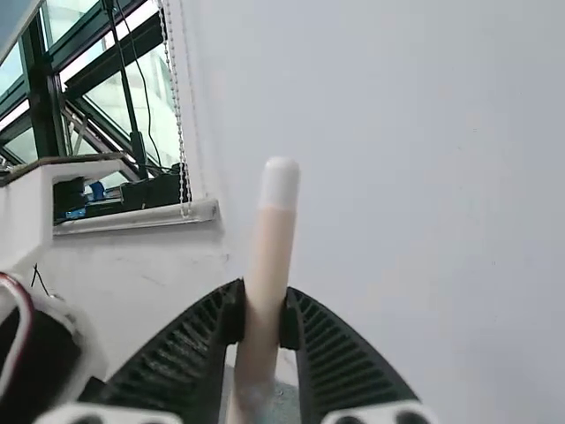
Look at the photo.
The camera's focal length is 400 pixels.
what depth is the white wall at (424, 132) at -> 385 millimeters
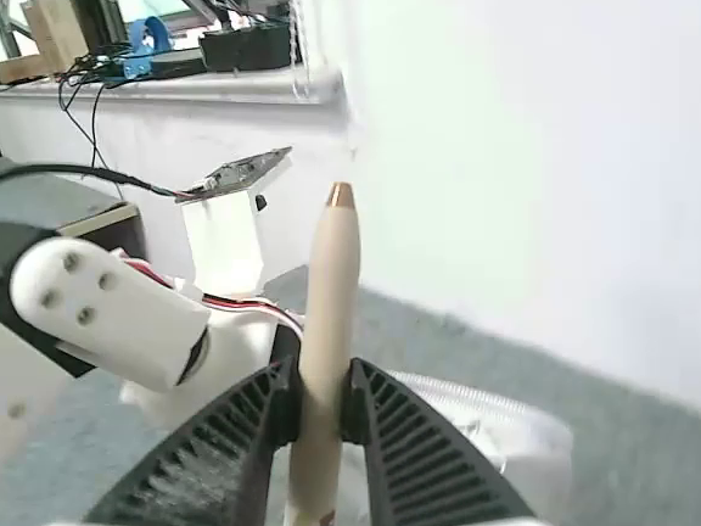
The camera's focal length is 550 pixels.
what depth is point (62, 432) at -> 547 millimeters
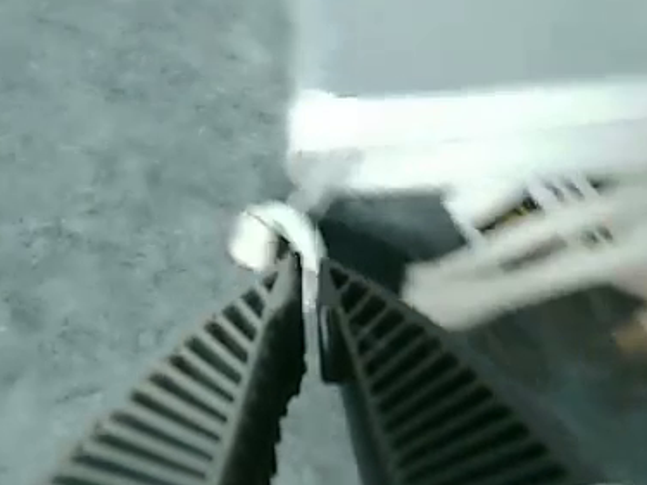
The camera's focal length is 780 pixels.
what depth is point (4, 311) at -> 168 millimeters
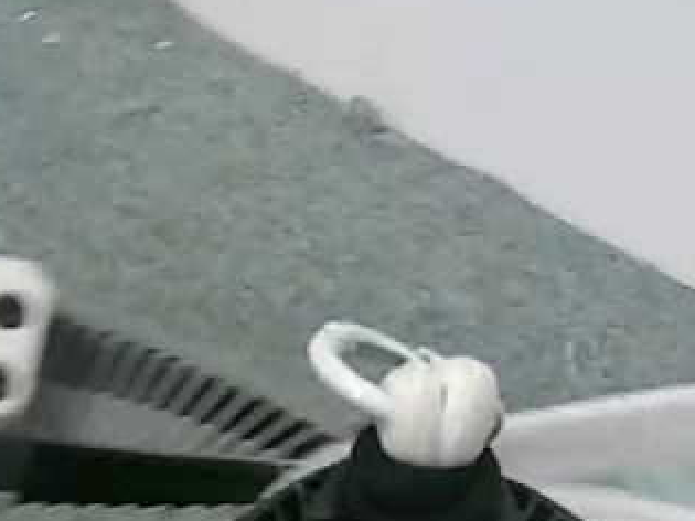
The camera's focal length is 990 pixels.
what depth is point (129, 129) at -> 570 millimeters
